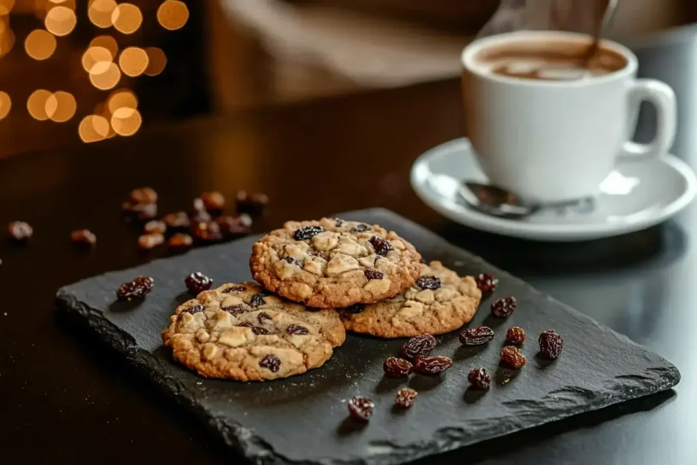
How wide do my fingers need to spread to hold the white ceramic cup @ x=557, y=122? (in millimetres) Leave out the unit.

104

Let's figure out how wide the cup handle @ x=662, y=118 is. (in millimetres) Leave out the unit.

21

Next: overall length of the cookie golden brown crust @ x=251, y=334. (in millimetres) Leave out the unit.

71

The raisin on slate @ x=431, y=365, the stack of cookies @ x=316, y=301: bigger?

stack of cookies

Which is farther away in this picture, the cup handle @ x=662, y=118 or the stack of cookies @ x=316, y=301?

cup handle

